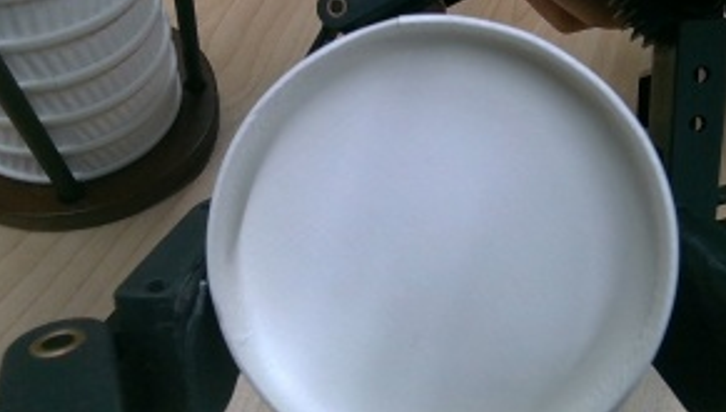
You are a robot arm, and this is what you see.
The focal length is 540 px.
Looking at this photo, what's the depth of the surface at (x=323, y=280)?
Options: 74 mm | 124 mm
74 mm
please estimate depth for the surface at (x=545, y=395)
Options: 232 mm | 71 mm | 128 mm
71 mm
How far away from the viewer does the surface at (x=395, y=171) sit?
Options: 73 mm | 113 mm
73 mm
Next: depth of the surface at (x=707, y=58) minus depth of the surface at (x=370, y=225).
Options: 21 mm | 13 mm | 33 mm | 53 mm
33 mm
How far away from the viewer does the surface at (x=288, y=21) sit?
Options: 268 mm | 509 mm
268 mm
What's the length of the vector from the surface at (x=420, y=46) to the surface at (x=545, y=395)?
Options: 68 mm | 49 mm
49 mm
